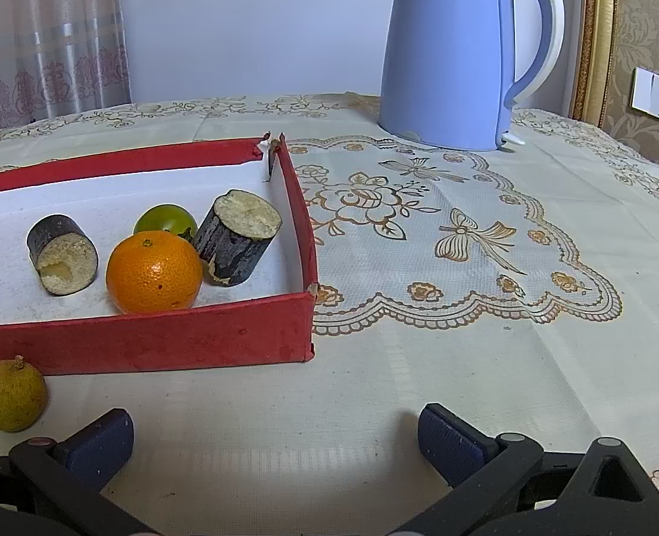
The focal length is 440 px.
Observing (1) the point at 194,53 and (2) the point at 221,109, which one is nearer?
(2) the point at 221,109

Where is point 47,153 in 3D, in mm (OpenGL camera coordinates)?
(-307, 135, -410)

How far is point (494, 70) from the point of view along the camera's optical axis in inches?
16.13

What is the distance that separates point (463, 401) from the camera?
0.165 metres

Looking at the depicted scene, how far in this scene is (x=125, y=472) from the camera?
0.126m

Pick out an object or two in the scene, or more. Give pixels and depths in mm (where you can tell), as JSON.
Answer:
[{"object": "patterned tablecloth", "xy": [459, 244], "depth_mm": 268}, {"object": "green fruit", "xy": [165, 220]}, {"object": "blue electric kettle", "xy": [450, 44], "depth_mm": 402}, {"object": "tray", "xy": [102, 342], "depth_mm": 148}, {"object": "longan", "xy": [10, 396], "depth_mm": 125}]

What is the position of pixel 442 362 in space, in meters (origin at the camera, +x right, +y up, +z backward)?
(0.049, -0.039, -0.183)

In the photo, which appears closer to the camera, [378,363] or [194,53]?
[378,363]

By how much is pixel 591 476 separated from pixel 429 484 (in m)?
0.075

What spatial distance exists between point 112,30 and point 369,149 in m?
1.134

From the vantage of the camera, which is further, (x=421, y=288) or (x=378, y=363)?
(x=421, y=288)

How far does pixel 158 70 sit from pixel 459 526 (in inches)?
53.37

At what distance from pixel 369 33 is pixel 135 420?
105.0 centimetres

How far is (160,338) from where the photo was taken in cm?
15.3

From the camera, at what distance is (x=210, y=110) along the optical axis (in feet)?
1.756

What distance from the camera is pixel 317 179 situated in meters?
0.342

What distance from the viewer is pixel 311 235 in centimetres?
19.5

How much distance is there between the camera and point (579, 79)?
74.3 centimetres
